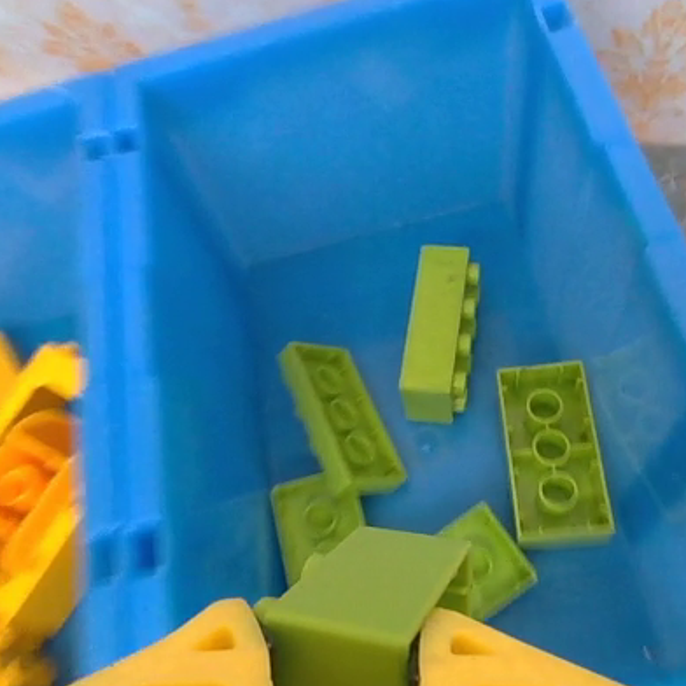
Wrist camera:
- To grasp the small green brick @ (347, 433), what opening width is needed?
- 29 millimetres
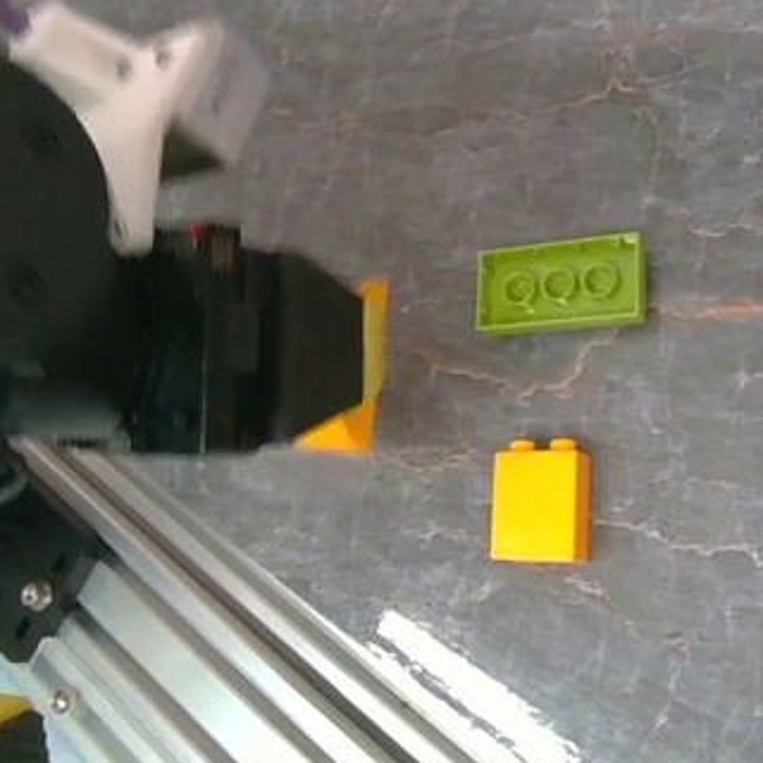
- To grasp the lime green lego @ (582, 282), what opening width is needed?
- 33 millimetres
